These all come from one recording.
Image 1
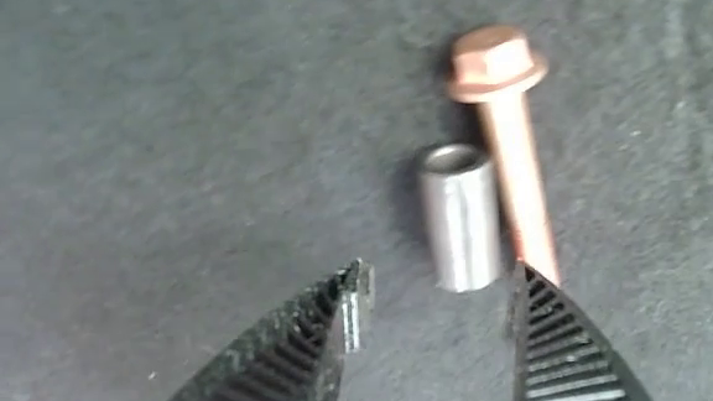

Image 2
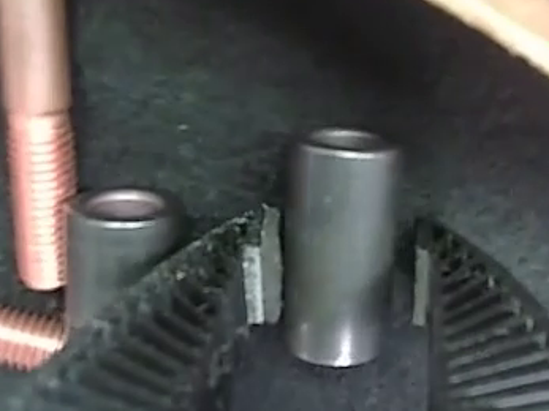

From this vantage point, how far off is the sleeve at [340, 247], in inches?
4.5 inches
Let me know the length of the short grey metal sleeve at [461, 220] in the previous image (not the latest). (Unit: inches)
1.7 inches
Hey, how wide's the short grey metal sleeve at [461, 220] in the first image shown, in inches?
0.8 inches
